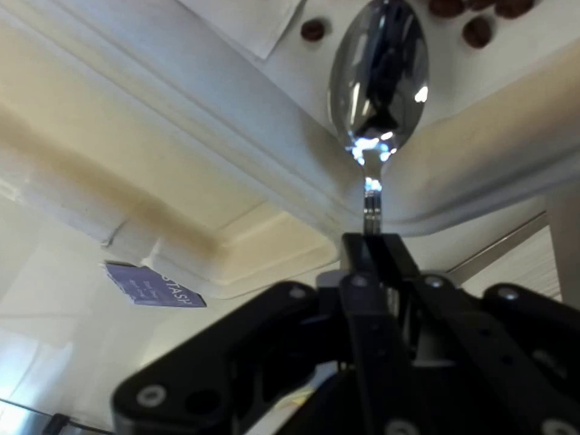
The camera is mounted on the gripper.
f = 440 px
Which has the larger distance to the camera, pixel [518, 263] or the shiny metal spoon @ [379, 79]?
Pixel [518, 263].
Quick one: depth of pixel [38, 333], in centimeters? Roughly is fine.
60 cm.
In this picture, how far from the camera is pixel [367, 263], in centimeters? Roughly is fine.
14 cm.
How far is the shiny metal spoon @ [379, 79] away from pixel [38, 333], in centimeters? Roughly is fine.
62 cm.
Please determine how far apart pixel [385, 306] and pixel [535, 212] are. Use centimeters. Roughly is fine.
15 cm.
